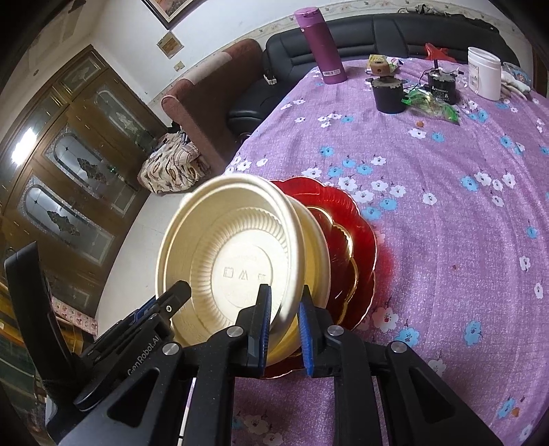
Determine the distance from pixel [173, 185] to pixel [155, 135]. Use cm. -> 144 centimetres.
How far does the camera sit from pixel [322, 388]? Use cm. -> 15 centimetres.
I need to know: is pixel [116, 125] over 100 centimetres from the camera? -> Yes.
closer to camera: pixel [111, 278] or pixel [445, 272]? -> Pixel [445, 272].
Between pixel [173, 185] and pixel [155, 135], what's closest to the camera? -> Pixel [173, 185].
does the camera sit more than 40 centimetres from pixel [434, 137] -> No.
